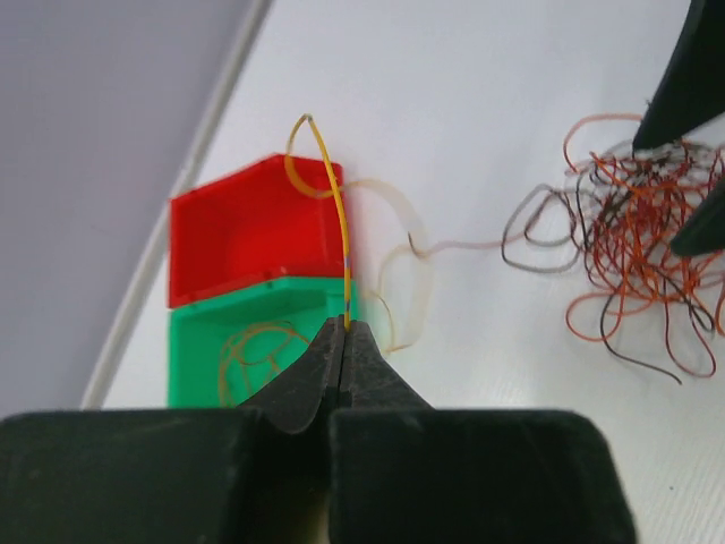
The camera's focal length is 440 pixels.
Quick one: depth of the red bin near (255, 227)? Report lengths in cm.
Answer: 49.9
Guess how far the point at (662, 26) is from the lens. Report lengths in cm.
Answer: 36.0
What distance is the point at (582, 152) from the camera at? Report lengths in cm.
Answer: 36.8
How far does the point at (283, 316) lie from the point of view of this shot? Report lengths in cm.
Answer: 45.5
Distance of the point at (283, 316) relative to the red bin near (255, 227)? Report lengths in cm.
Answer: 11.4
